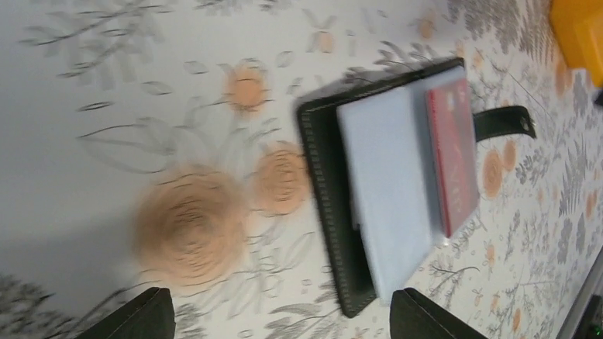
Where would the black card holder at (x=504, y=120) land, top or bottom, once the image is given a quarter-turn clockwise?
Bottom.

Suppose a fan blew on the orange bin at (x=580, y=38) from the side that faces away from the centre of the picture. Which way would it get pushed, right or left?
Left.

